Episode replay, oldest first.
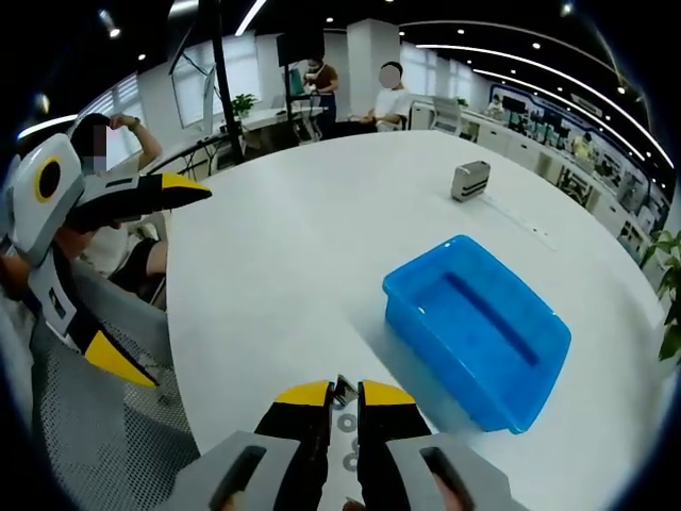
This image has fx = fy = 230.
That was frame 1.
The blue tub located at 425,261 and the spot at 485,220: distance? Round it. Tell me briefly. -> ~23 cm
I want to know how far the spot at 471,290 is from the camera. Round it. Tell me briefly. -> Looks like 22 cm.
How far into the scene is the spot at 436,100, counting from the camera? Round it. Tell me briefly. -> Looks like 192 cm.
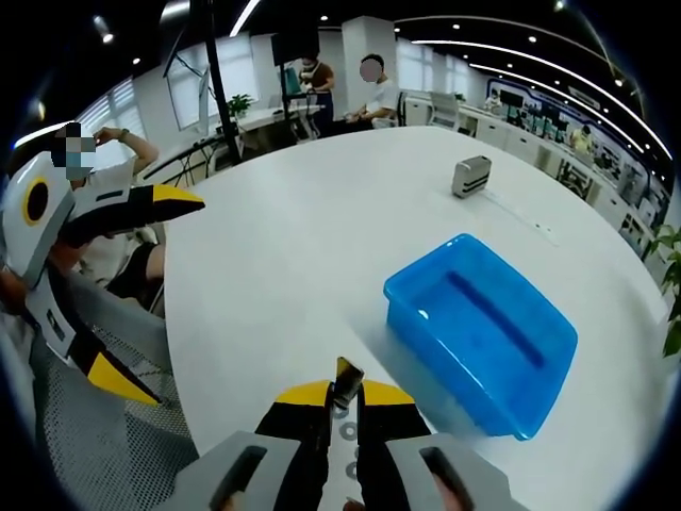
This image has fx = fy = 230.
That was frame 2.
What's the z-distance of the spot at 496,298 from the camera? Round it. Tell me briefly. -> Somewhere near 20 cm.
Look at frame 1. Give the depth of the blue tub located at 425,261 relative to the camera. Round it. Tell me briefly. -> Looks like 20 cm.
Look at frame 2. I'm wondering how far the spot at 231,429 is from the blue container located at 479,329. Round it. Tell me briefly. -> About 25 cm, straight-line.
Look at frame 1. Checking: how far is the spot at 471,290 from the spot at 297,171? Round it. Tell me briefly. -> Around 44 cm, point to point.
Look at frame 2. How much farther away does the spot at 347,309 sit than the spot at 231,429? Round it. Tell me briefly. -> by 8 cm
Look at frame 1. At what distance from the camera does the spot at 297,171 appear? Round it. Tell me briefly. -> That's 48 cm.
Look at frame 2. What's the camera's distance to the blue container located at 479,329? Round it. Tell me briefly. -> 19 cm or so.
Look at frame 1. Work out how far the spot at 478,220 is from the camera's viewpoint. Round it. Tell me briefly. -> Looks like 33 cm.
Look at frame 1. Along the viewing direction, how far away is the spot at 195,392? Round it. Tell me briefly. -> Its depth is about 16 cm.
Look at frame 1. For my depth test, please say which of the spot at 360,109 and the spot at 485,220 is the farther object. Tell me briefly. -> The spot at 360,109, by depth.
